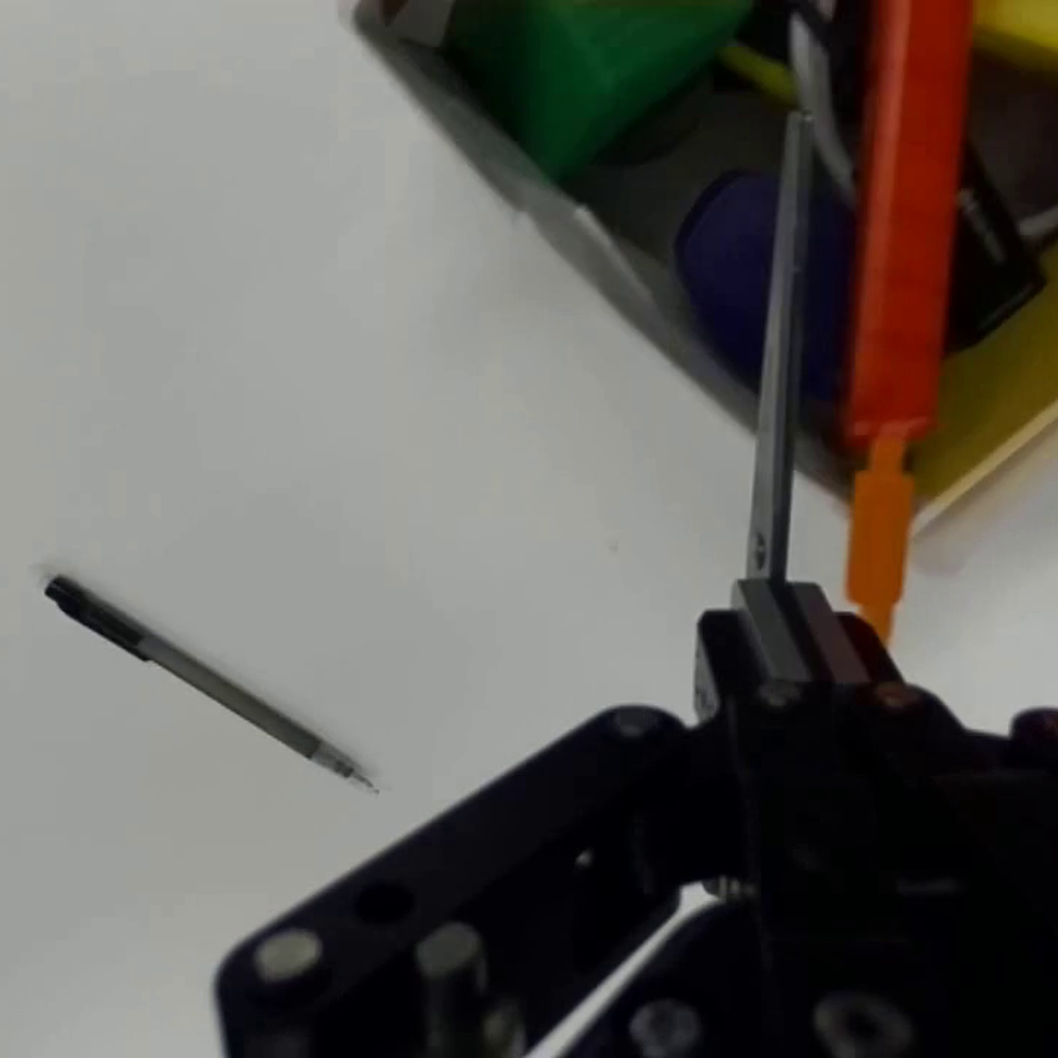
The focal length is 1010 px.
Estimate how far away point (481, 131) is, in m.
0.250
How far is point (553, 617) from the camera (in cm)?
37.6
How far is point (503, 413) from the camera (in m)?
0.348
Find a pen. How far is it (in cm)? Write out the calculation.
Location: (209, 682)
Opposite edges: (46, 582), (373, 785)
Size in pixels = √((373 − 46)² + (785 − 582)²) = 385 px
Physical size ≈ 14.9 cm
Depth = focal length × physical size / size in pixels = 1010 × 14.9 / 385 = 39.1 cm
